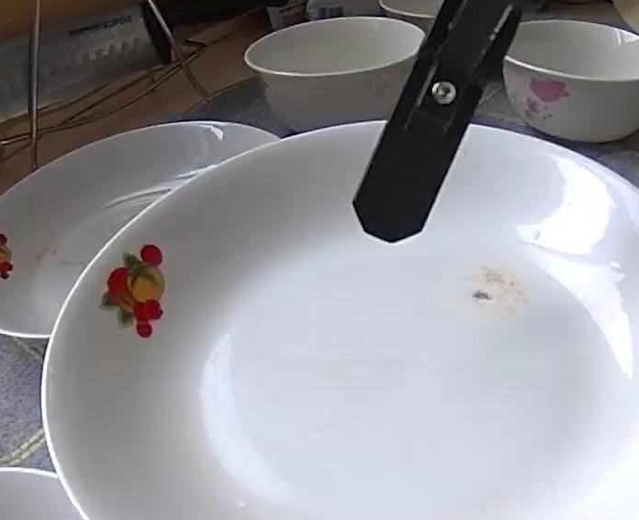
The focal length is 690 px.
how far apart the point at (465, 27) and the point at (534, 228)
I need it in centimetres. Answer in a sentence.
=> It's about 8.6 centimetres.
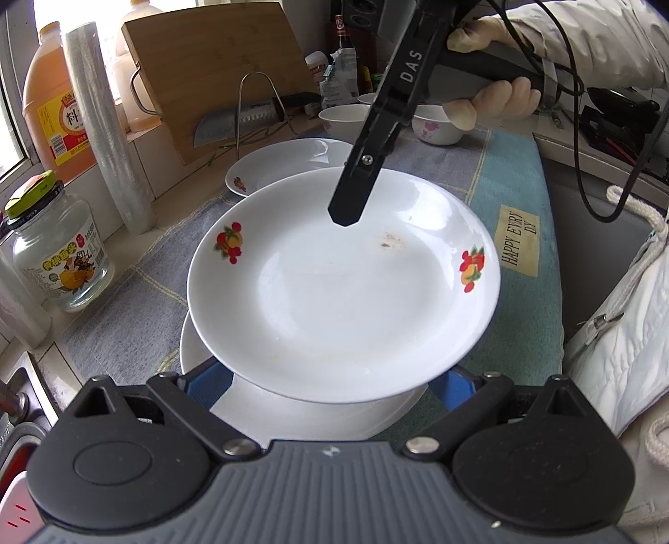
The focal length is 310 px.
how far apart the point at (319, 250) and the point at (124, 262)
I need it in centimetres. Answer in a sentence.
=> It's about 28.1 centimetres.
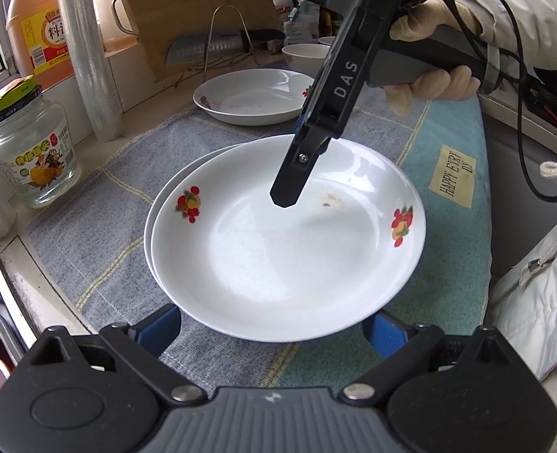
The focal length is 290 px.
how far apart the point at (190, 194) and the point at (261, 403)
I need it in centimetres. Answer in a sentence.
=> It's about 17.3 centimetres.
